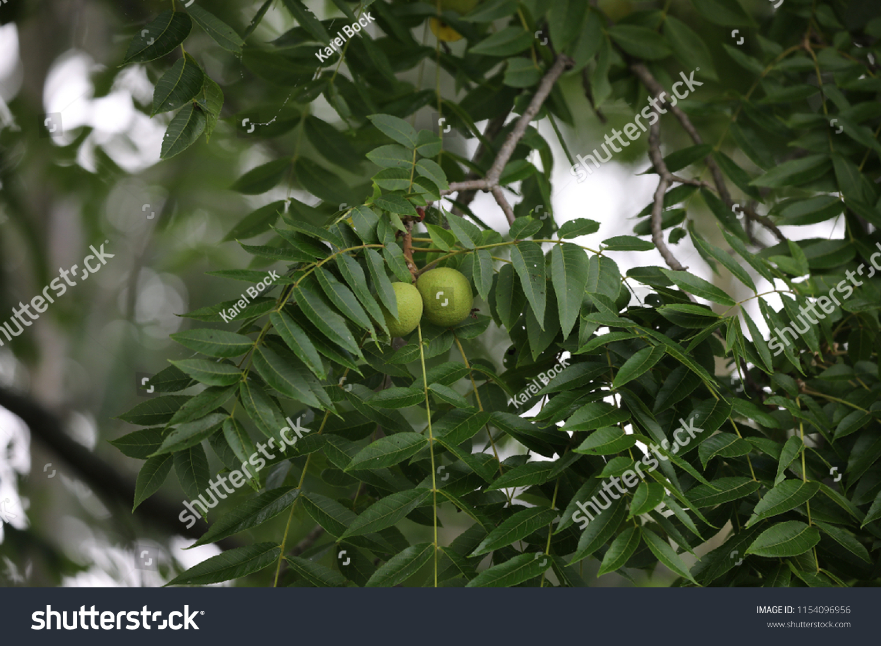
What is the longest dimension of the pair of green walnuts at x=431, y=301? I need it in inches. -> 3.2 inches
